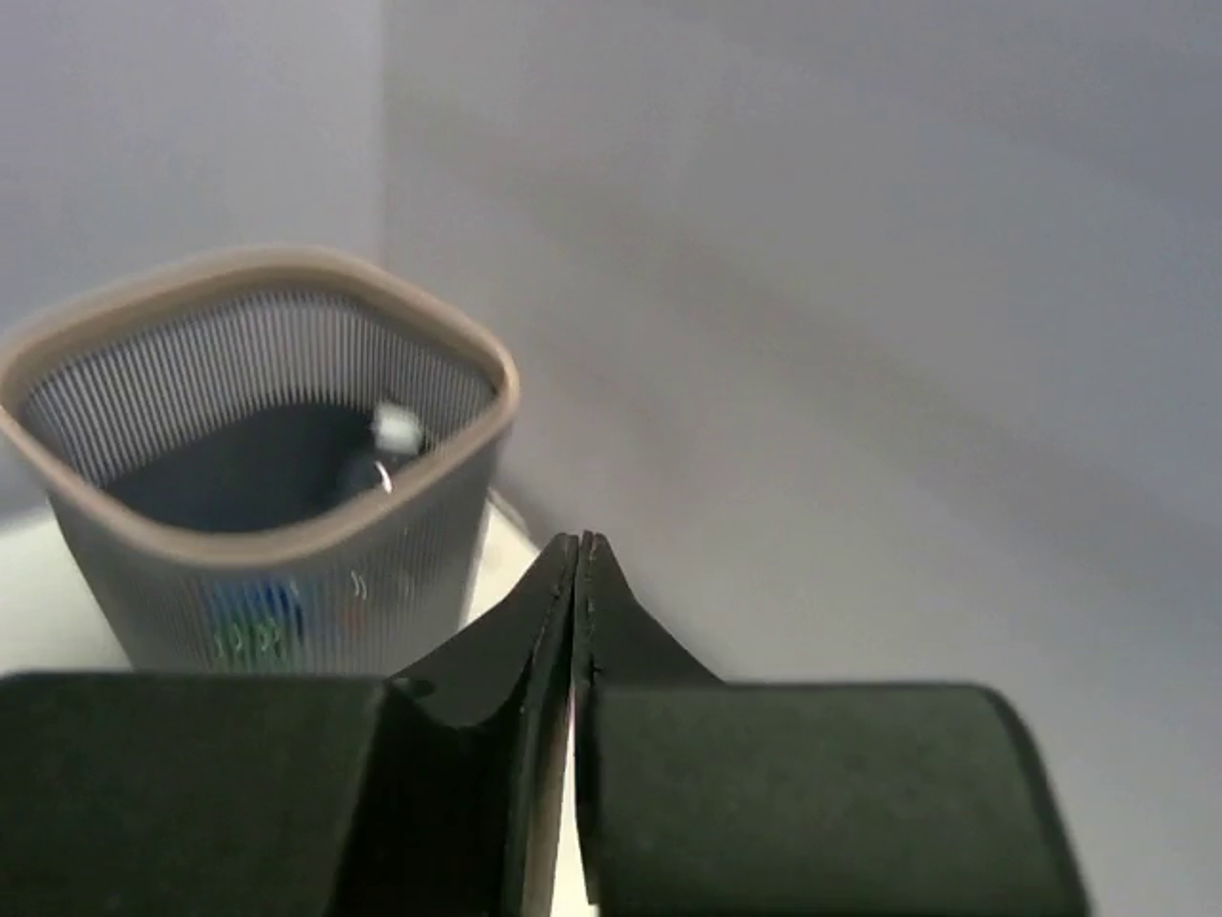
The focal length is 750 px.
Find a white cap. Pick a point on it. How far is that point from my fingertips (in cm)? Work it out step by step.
Where the fingertips would meet: pixel (579, 553), depth: about 14.9 cm
White cap: pixel (396, 428), depth: about 55.3 cm
Forward = object depth - fingertip depth = 55.3 - 14.9 = 40.4 cm
Right of the fingertips: about -15.3 cm
Down from the fingertips: about -4.7 cm
Straight-line distance = sqrt(forward^2 + right^2 + down^2) = sqrt(40.4^2 + (-15.3)^2 + (-4.7)^2) = 43.5 cm
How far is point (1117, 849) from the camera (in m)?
0.481
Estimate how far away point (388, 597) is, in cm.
46.0
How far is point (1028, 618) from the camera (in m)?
0.471
